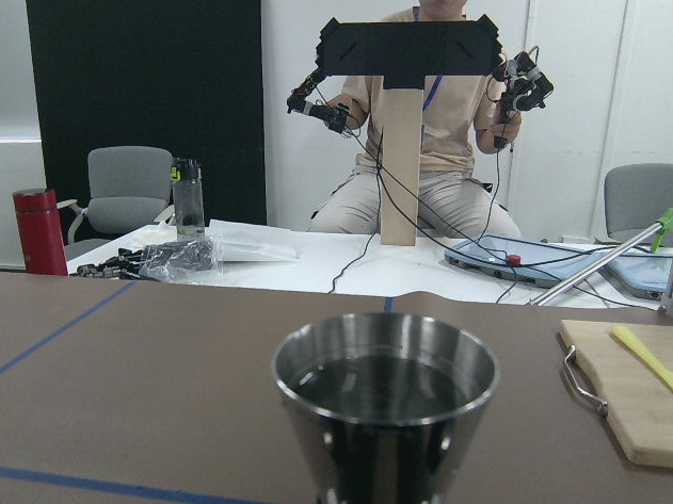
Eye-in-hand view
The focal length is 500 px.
(1) Roughly how far is the spot at pixel (319,48) from the spot at pixel (215,295) in the actual scene?
Solution: 0.75m.
(2) If you measured straight from the spot at pixel (306,255) to the spot at pixel (588,288) with a ruler, what would you get?
Solution: 0.64m.
(3) Given the spot at pixel (623,215) and the spot at pixel (588,288), return the one farther from the camera.
Solution: The spot at pixel (623,215).
(4) The spot at pixel (306,255) — depth?
Solution: 1.24m.
(5) Where along the depth axis is the spot at pixel (505,227), counting from the camera?
Solution: 1.43m.
